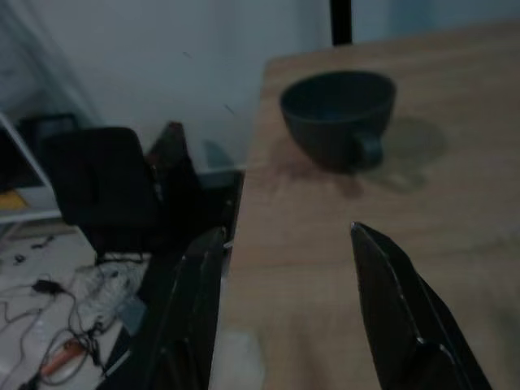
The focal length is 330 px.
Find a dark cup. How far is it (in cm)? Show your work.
Pixel: (329, 130)
Opposite edges: (281, 106), (385, 128)
Size in the image = sqrt((385 - 281)^2 + (128 - 106)^2) = 106 px
Actual size: about 8.9 cm
Depth = focal length * actual size / size in the image = 330 * 8.9 / 106 = 27.7 cm
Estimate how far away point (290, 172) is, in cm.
30.5
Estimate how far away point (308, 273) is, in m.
0.209
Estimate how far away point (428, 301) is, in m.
0.073
